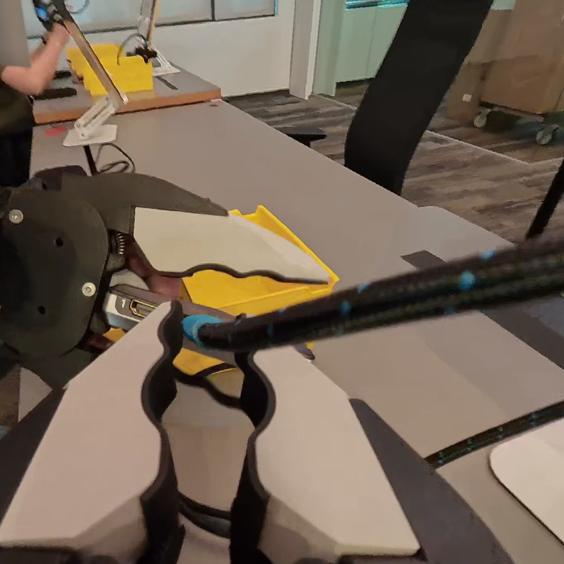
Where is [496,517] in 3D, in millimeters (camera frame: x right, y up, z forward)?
(168, -193, 334)

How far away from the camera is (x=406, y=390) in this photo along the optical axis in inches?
17.67

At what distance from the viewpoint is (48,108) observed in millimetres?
1582

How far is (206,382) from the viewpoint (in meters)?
0.186

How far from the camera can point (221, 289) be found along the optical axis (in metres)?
0.568

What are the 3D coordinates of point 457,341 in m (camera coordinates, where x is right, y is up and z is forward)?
(0.201, -0.080, 0.524)

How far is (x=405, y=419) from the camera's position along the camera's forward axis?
41.4 cm

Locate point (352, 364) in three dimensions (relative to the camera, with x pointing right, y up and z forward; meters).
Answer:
(0.076, -0.100, 0.478)

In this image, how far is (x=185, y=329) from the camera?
0.420ft

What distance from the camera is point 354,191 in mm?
955

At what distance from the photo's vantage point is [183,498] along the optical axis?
12.13 inches

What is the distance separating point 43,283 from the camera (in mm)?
161
